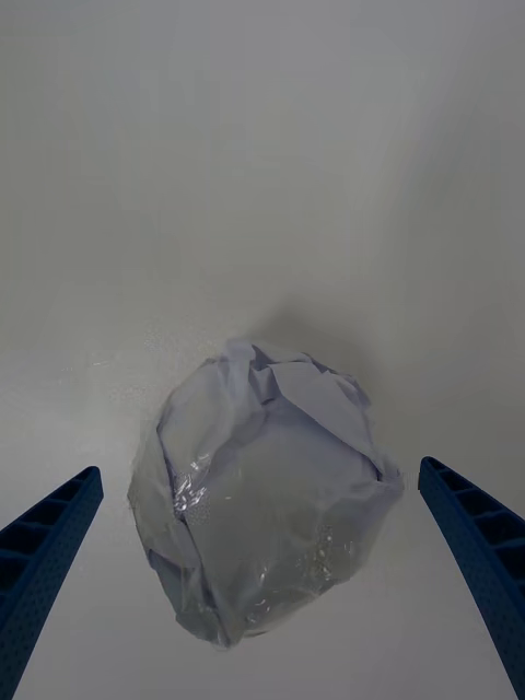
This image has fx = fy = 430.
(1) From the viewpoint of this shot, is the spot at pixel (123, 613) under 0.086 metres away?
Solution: no
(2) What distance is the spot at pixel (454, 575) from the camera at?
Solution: approx. 0.166 metres
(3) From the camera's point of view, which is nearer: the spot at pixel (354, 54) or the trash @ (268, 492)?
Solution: the trash @ (268, 492)
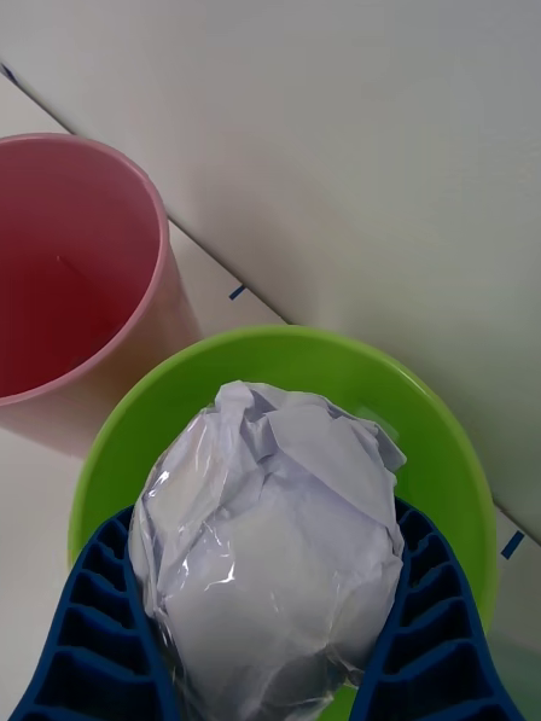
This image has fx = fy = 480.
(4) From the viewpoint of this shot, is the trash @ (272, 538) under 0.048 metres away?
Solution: no
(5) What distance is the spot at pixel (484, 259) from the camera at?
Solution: approx. 0.239 metres
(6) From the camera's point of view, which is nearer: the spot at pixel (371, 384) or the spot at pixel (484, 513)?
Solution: the spot at pixel (484, 513)
